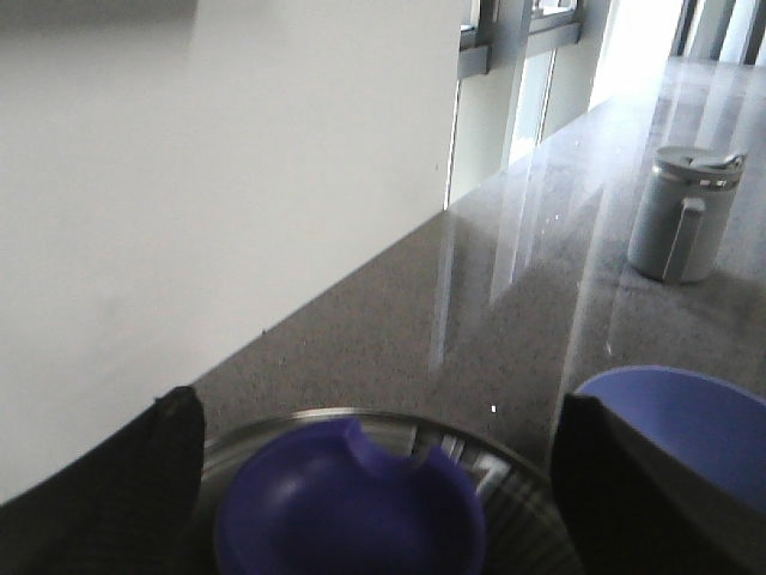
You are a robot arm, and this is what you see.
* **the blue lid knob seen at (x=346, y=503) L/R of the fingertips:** left
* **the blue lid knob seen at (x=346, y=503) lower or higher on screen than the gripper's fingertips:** lower
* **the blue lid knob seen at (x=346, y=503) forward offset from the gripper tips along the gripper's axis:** 5.4 cm
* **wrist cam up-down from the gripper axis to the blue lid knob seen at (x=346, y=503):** down by 6.7 cm
